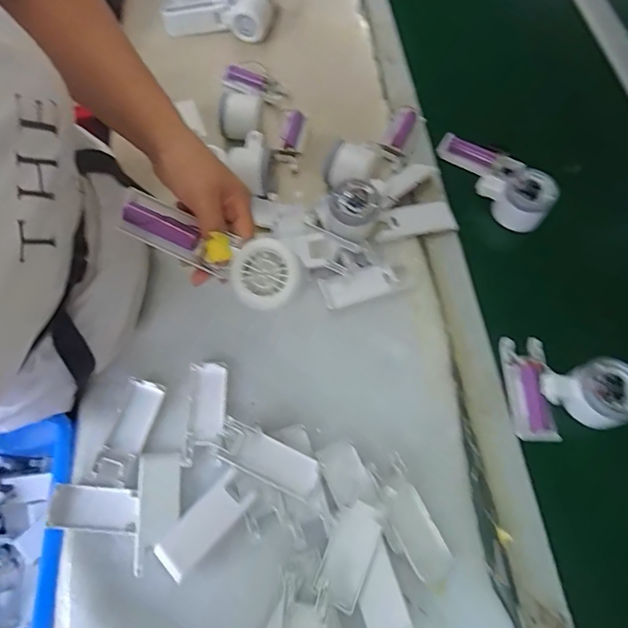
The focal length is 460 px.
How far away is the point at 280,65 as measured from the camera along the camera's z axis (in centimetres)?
70.7

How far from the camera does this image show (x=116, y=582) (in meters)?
0.420

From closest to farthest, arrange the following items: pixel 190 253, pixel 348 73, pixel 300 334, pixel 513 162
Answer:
pixel 190 253 < pixel 300 334 < pixel 513 162 < pixel 348 73

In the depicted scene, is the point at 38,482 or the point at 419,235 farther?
the point at 38,482

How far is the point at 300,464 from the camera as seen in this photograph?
17.94 inches

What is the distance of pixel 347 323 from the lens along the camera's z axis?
0.520 m

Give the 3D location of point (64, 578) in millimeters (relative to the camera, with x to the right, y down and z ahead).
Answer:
(-227, 239, 420)

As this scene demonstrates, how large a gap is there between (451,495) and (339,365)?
164mm

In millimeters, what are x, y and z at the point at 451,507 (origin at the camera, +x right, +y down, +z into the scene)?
(128, 181, 447)

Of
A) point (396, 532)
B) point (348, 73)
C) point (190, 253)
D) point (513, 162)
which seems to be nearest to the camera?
point (190, 253)

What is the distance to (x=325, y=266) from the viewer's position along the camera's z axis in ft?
1.765

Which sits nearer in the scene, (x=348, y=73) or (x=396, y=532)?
(x=396, y=532)

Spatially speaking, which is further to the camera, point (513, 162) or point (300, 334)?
point (513, 162)

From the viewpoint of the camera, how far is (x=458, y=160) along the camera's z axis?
0.623m

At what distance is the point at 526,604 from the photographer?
1.386 ft

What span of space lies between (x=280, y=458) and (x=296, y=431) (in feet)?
0.097

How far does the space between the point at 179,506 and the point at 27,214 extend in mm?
313

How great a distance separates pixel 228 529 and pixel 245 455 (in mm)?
66

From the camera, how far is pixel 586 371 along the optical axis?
470mm

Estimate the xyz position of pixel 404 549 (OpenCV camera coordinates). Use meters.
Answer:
(0.080, 0.209, 0.425)

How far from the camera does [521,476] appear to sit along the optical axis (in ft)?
1.522

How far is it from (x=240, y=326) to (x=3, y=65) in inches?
13.29

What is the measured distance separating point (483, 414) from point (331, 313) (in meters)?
0.189
